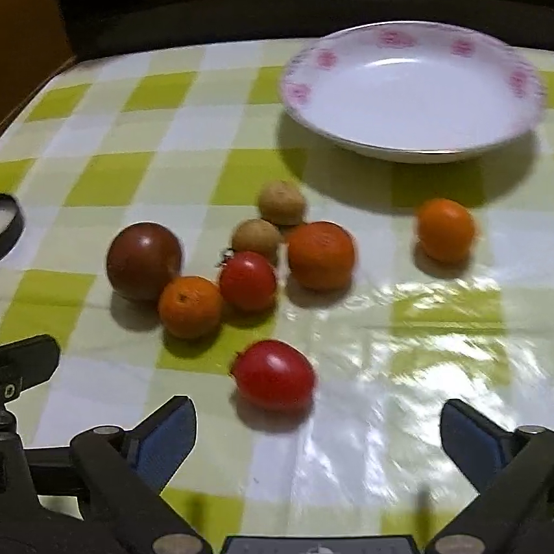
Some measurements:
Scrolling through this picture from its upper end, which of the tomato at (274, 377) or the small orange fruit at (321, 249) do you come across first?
the small orange fruit

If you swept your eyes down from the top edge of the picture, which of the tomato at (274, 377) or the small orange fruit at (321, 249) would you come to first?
the small orange fruit

